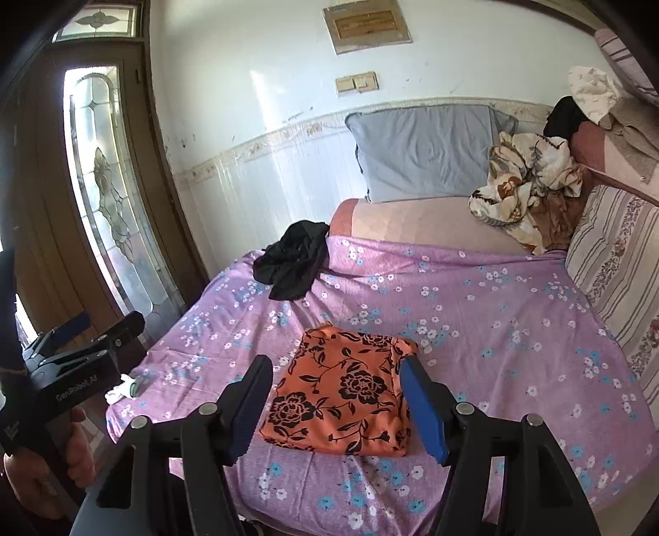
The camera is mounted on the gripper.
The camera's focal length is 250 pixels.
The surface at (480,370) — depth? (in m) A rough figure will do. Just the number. 0.41
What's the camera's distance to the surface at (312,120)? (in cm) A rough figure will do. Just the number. 89
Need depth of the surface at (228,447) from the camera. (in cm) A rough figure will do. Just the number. 7
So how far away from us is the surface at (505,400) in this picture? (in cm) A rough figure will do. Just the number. 33
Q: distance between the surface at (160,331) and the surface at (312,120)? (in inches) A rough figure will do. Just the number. 48
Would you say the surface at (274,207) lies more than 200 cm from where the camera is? no
